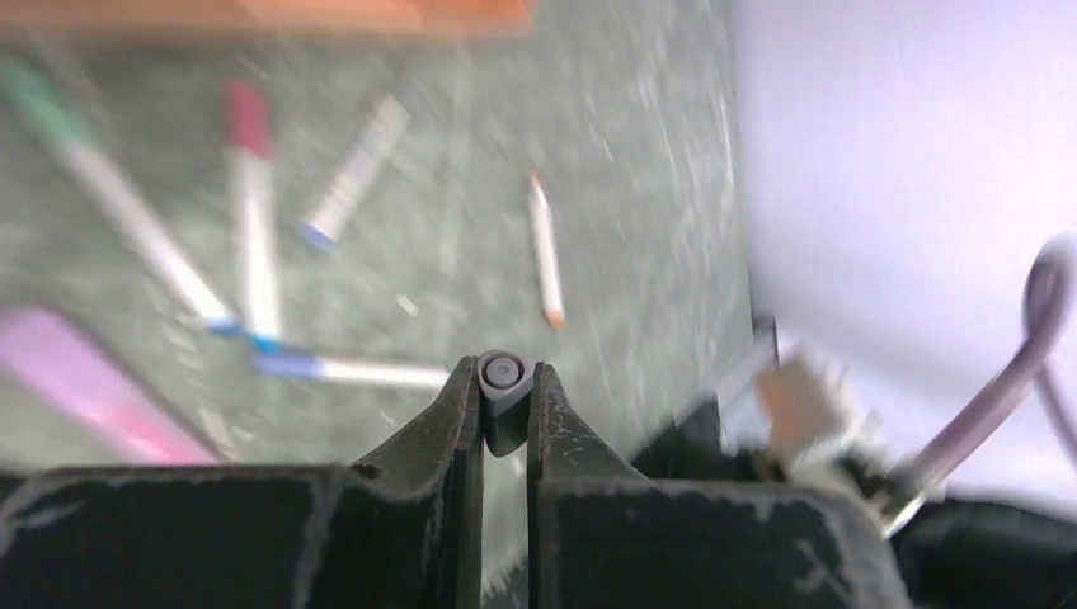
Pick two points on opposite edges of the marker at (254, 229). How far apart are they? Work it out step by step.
Physical span ≈ 12.5 cm
Endpoints: (244, 84), (263, 349)
Span in pixels = √((263 - 244)² + (349 - 84)²) = 266 px
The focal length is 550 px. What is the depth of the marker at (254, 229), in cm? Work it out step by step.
Depth = focal length · physical span / span in pixels = 550 · 12.5 / 266 = 25.8 cm
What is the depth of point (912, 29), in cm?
54.2
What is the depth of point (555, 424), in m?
0.10
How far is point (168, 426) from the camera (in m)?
0.23
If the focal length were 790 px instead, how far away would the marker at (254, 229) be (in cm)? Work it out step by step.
Depth = focal length · physical span / span in pixels = 790 · 12.5 / 266 = 37.1 cm
